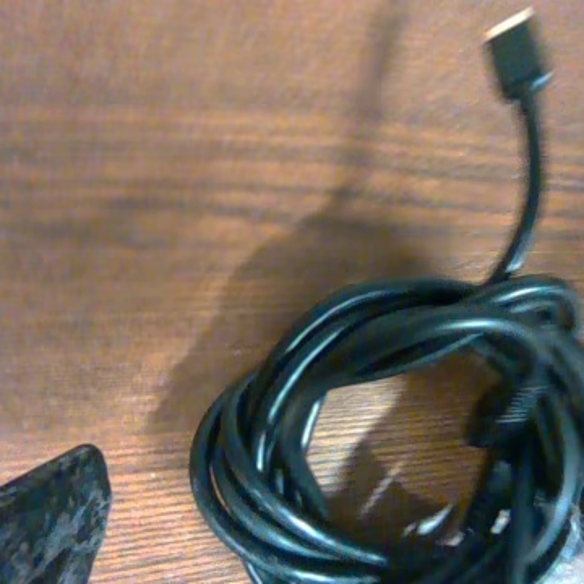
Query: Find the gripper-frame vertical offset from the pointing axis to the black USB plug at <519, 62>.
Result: up 6.5 cm
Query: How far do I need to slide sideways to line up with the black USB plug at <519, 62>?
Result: right 4.8 cm
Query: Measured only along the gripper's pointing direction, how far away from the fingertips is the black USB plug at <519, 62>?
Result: 9.4 cm
